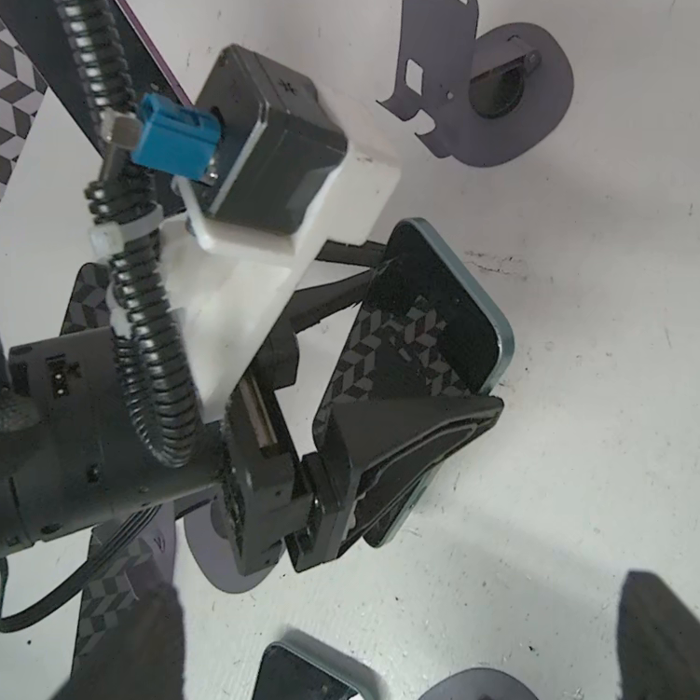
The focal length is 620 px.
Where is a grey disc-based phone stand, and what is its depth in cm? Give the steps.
Position in the image: (491, 86)
Opposite edges: (400, 36), (551, 131)
Size in the image = sqrt((551 - 400)^2 + (131 - 36)^2) = 178 px
True size ≈ 9.8 cm
Distance = focal length * true size / size in the image = 620 * 9.8 / 178 = 34.1 cm
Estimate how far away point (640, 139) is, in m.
0.33
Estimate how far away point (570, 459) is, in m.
0.30
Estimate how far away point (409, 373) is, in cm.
25.7
